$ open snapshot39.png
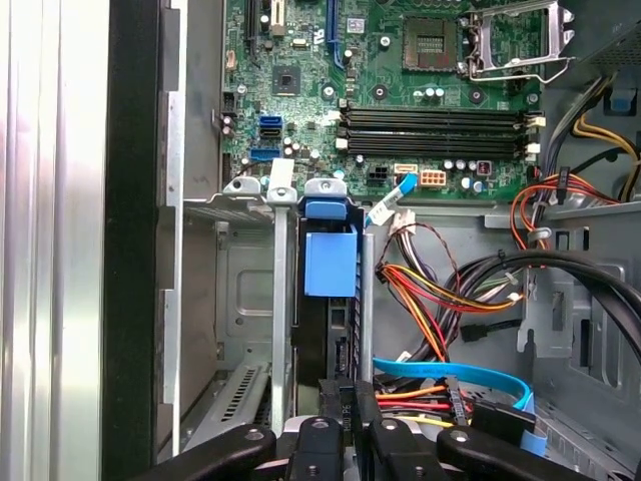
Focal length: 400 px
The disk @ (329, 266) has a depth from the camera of 16.2 cm.
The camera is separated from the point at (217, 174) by 30.0 cm.
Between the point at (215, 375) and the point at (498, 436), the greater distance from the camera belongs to the point at (215, 375).
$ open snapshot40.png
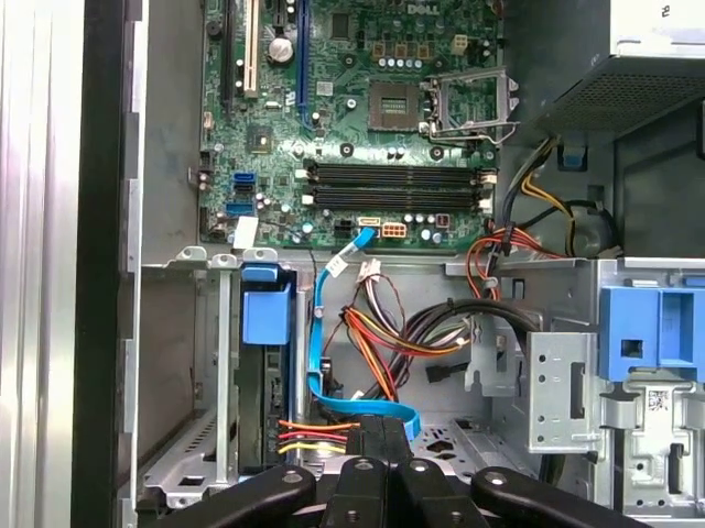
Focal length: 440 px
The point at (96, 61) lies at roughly 19.8 cm from the camera.
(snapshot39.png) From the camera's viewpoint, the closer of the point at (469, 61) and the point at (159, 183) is the point at (159, 183).
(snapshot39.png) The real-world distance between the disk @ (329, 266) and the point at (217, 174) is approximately 17.2 cm.
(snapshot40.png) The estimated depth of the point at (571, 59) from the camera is 26.0 cm.
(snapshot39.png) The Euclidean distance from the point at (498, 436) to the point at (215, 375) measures 22.8 cm.
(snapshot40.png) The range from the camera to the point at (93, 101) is 19.8 cm.
